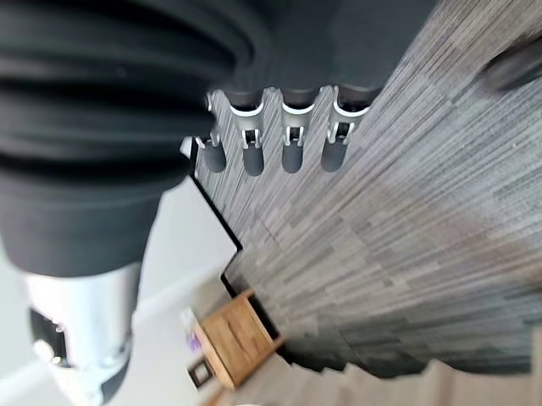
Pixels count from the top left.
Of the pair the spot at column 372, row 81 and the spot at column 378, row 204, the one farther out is the spot at column 378, row 204.
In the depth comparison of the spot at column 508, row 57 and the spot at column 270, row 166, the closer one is the spot at column 508, row 57.
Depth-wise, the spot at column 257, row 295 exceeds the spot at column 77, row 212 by 1.43 metres.
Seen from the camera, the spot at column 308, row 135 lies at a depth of 0.87 metres.
